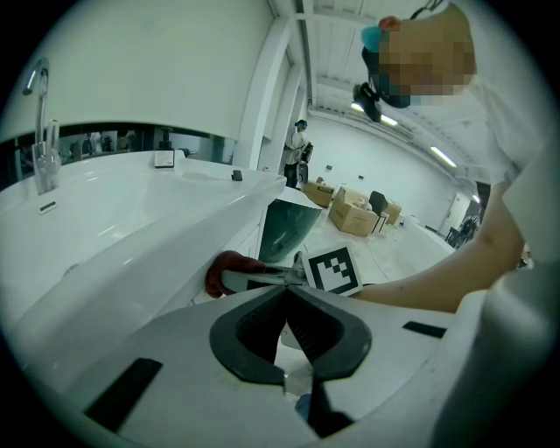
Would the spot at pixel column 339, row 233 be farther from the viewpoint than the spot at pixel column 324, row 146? nope
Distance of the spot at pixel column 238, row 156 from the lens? about 120 centimeters
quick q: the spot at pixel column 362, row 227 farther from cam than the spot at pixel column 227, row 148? yep
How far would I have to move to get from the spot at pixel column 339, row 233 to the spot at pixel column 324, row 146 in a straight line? about 295 centimeters
